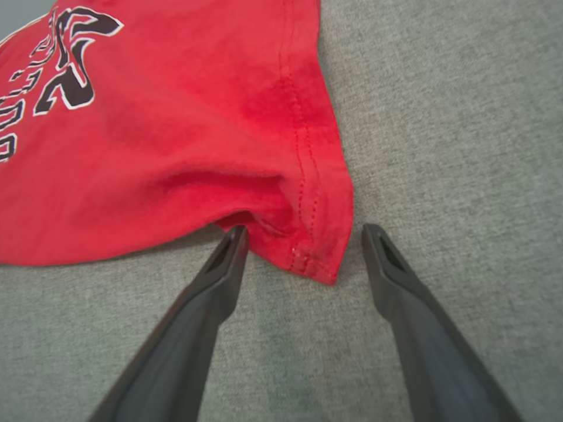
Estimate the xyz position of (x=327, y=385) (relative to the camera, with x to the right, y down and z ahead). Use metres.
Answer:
(0.015, 0.055, 0.090)

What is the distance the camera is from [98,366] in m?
0.120

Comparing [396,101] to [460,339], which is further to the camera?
[396,101]

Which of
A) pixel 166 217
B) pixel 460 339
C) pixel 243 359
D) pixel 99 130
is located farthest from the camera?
pixel 99 130

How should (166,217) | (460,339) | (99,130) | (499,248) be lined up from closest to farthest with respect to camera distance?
(460,339)
(499,248)
(166,217)
(99,130)

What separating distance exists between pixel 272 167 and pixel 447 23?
0.089 metres

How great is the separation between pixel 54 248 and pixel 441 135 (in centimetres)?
18.1

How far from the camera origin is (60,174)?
0.520 ft

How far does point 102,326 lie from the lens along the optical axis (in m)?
0.125

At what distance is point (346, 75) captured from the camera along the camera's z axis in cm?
11.6

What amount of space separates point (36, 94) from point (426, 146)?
251 millimetres

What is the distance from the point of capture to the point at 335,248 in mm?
97

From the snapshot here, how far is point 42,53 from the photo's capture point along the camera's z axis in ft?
0.775

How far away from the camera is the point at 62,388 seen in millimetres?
125

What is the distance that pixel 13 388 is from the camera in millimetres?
136

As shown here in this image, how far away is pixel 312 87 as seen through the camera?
0.115 metres

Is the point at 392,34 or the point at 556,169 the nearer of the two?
the point at 556,169

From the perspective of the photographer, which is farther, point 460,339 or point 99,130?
point 99,130

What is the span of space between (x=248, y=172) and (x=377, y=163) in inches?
1.85

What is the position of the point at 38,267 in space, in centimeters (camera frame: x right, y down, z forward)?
(-12.5, 2.9, 15.0)

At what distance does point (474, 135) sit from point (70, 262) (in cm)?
17.9

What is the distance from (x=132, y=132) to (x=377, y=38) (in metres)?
0.117

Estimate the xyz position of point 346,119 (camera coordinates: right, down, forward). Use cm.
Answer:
(2.6, -3.5, 11.0)
